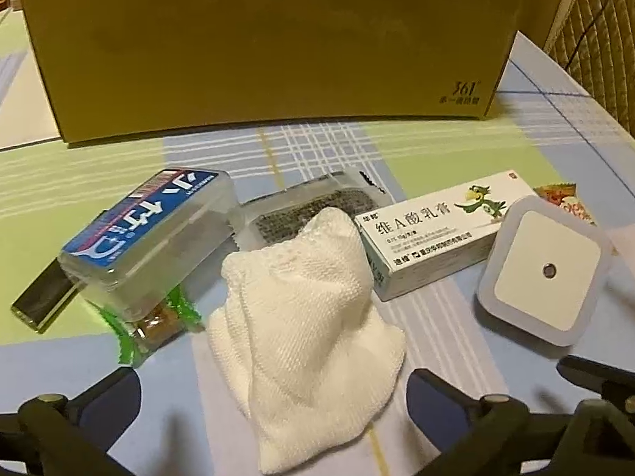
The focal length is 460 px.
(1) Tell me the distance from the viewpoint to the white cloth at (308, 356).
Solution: 16.6 centimeters.
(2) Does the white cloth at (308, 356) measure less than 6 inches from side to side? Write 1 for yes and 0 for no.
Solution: 1
